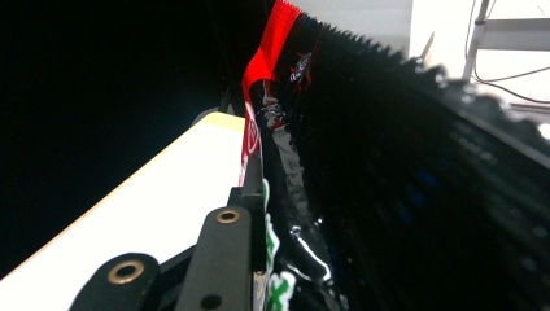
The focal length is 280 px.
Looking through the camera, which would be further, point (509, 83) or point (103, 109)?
point (509, 83)

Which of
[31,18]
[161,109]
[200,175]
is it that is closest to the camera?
[200,175]

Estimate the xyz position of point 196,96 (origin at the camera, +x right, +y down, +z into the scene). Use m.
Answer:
(-0.370, -0.278, 1.336)

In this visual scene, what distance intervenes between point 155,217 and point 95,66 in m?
0.745

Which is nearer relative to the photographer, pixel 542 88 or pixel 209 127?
pixel 209 127

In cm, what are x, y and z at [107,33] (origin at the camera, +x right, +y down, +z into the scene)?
(-56.9, -41.6, 95.1)

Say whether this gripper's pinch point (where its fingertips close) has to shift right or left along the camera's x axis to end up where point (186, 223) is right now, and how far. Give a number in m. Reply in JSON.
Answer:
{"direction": "left", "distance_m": 0.146}

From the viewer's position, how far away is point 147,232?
1.452 ft

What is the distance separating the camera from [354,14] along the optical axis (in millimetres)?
1452

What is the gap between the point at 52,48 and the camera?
2.738ft

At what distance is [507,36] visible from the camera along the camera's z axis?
127.0 cm

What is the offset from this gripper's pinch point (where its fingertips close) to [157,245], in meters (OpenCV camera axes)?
(-0.182, 0.128, 0.305)

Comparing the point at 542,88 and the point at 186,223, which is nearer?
the point at 186,223

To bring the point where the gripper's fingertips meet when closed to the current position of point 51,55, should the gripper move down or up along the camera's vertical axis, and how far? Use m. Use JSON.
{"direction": "up", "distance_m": 0.306}

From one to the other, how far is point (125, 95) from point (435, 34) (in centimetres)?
180.3

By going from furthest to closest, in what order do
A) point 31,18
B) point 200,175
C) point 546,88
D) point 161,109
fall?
1. point 546,88
2. point 161,109
3. point 31,18
4. point 200,175

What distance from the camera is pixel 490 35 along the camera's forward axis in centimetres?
128.6

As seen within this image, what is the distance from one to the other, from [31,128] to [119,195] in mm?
556

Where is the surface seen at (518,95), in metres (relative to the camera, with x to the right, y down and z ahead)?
(1.267, -0.312, 1.455)

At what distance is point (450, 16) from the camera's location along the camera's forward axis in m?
1.594

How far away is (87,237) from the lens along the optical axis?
45.8 cm

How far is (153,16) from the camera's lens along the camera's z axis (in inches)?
42.48

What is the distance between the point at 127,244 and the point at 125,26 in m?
0.877

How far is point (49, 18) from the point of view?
814 mm

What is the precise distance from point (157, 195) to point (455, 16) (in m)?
1.843

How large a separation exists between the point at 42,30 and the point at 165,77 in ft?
1.413

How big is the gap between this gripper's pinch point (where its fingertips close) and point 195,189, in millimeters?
412
